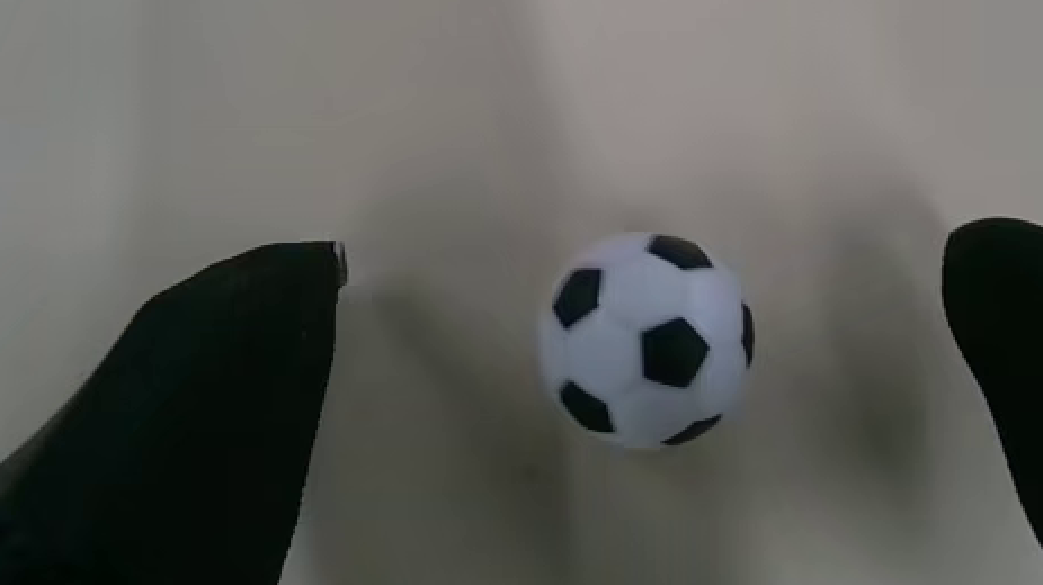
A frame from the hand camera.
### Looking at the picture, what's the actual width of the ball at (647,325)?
24 mm.

